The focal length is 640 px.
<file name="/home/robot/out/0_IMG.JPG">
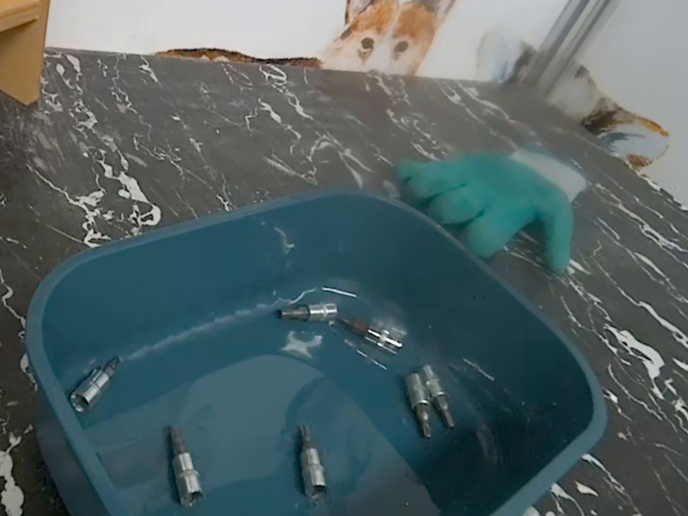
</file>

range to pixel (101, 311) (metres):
0.273
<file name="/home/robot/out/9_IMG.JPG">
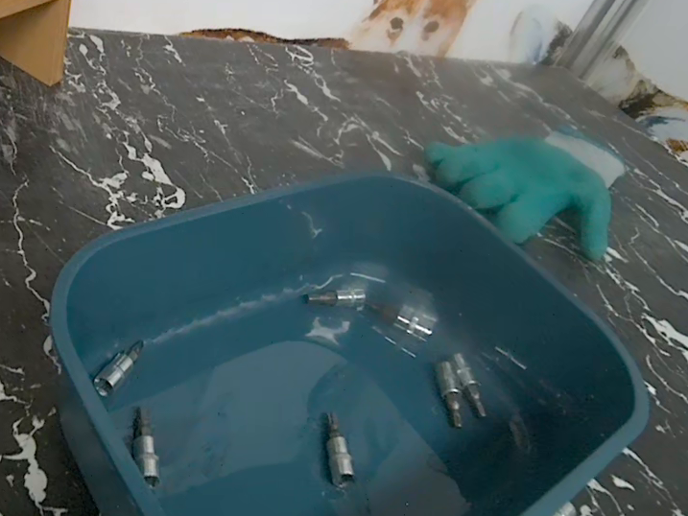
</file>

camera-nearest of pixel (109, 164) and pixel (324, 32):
pixel (109, 164)
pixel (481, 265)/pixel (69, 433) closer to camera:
pixel (69, 433)
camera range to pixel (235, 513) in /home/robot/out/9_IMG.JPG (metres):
0.258
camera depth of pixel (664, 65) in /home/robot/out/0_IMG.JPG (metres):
0.834
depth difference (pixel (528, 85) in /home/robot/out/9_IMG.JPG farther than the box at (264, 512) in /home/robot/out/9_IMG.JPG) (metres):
0.500
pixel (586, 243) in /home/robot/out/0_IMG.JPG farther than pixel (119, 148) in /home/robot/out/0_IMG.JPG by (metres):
0.179
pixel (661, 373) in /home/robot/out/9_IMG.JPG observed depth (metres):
0.466
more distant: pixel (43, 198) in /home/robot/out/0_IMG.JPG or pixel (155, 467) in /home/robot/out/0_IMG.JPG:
pixel (43, 198) in /home/robot/out/0_IMG.JPG
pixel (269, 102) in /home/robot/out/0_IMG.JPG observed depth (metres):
0.572
